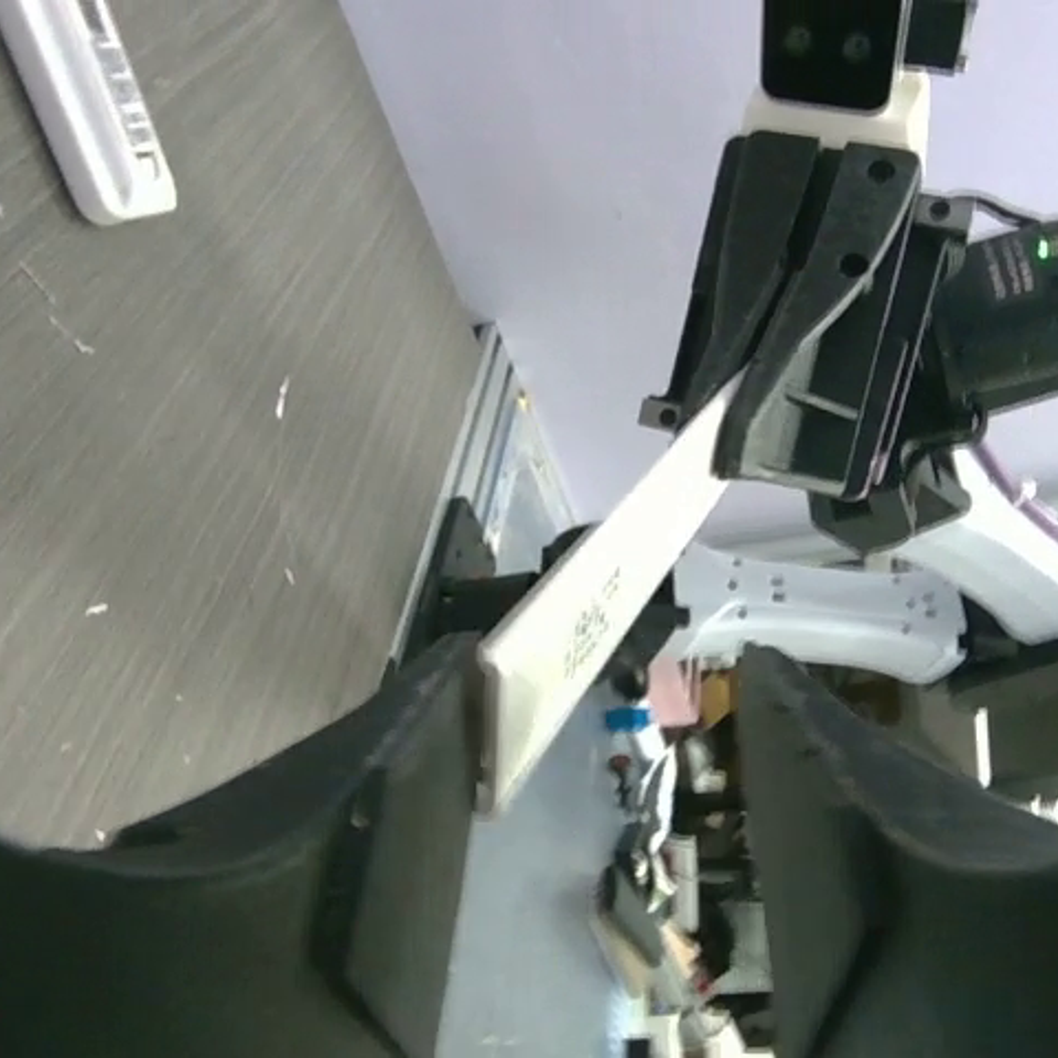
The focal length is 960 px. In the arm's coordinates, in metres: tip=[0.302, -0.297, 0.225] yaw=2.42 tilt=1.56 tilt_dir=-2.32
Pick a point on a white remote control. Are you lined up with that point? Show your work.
White remote control: pixel (113, 159)
Going straight down, the gripper lands at: (584, 651)
Gap right in the picture ≈ 0.000 m
Gap up in the picture ≈ 0.245 m
Picture right, in the arm's axes = (cos(yaw), sin(yaw)) = (cos(2.42), sin(2.42)) = (-0.751, 0.661)
Picture up, in the arm's axes = (-sin(yaw), cos(yaw)) = (-0.661, -0.751)
Move = gap right × picture right + gap up × picture up = 0.000 × (-0.751, 0.661) + 0.245 × (-0.661, -0.751) = (-0.162, -0.184) m
Goal = tip + move = (0.302, -0.297) + (-0.162, -0.184) = (0.140, -0.481) m
Distance to move = √((-0.162)² + (-0.184)²) = 0.245 m
Lined up (within 0.02 m)? 0.245 ≥ 0.02, so no
